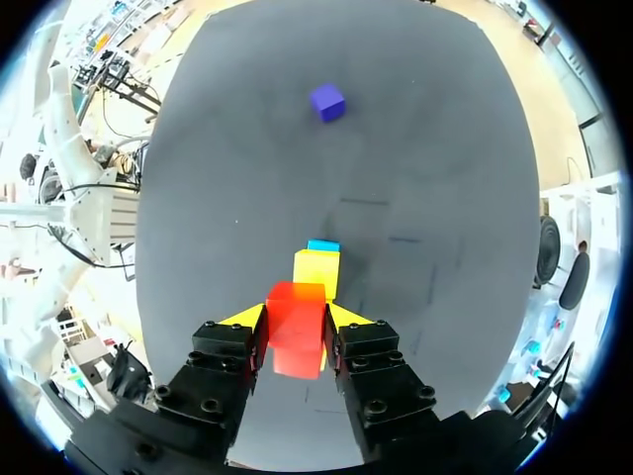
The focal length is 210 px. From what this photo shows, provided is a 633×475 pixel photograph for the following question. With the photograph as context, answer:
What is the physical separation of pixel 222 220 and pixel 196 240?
5.2 cm

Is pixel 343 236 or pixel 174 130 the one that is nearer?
pixel 343 236

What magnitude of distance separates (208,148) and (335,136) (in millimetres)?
174

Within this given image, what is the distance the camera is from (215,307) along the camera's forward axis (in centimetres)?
25.4

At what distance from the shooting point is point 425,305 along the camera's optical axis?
20.2cm

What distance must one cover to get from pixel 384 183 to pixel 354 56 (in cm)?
19.7

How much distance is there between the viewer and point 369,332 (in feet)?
0.225

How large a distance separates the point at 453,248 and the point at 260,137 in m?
0.270

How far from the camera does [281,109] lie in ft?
0.772

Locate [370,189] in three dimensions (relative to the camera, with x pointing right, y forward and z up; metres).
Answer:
(0.073, 0.216, 0.044)

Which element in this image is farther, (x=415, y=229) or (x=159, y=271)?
(x=159, y=271)

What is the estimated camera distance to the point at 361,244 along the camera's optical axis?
0.218 m

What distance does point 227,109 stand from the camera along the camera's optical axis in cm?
25.1

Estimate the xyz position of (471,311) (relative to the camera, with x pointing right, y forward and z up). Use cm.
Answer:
(21.5, 18.7, -10.3)

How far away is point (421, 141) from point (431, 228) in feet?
0.339

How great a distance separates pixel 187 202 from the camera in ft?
0.862

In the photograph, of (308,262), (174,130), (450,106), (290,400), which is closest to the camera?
(308,262)

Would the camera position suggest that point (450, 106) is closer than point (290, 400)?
Yes

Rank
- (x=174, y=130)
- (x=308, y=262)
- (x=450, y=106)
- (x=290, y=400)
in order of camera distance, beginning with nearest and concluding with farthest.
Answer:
1. (x=308, y=262)
2. (x=450, y=106)
3. (x=290, y=400)
4. (x=174, y=130)

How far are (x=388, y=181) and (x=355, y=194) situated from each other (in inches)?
1.58

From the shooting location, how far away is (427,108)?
198 mm

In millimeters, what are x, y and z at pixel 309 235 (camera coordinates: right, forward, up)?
(7, 229, -5)

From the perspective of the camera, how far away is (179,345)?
27.3 centimetres
